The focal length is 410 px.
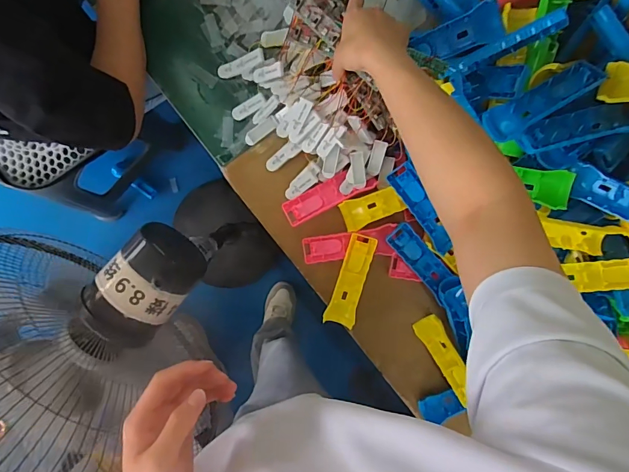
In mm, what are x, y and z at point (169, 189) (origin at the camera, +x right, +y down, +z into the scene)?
(-503, -162, 1412)

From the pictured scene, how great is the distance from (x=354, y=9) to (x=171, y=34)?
31.7 centimetres

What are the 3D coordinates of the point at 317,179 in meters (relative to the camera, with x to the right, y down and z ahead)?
(0.005, -0.091, 0.659)

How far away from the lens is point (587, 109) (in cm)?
54.0

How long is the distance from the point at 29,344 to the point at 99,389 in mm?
145

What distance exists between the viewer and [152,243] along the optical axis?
1.656 ft

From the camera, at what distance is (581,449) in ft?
0.627

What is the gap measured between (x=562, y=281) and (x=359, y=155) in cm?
40.7

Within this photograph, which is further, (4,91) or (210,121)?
(210,121)

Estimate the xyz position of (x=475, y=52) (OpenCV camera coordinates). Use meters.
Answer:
(0.217, -0.247, 0.547)

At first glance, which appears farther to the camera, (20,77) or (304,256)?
(304,256)

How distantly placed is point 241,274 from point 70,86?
99.8 centimetres

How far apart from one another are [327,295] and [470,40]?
434 millimetres

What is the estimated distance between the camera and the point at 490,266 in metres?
0.319

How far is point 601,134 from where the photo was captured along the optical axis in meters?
0.538

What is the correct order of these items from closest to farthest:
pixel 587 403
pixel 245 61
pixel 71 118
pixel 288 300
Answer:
pixel 587 403 → pixel 71 118 → pixel 245 61 → pixel 288 300

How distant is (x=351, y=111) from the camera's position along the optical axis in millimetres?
609

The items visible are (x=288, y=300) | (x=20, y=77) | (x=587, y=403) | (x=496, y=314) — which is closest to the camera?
(x=587, y=403)

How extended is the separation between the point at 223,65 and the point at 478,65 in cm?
39.0

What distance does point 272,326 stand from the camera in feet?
4.463

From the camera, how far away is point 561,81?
1.772 ft

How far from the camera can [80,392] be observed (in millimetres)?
484

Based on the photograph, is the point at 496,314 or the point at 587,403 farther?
the point at 496,314
